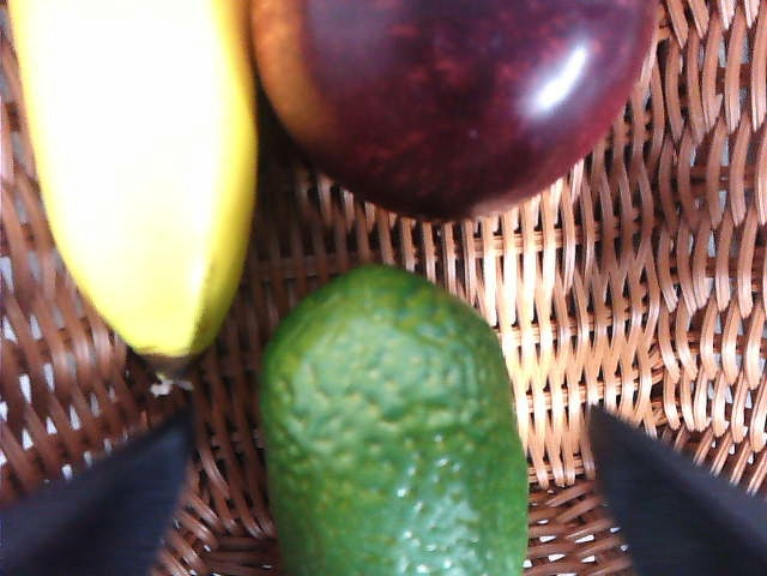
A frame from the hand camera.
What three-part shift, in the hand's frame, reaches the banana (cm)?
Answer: 4.5 to the left, 5.7 up, 0.7 back
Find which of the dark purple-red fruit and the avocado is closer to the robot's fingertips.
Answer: avocado
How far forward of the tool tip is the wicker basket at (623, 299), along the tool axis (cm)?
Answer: 3.7
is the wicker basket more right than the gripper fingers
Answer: Yes
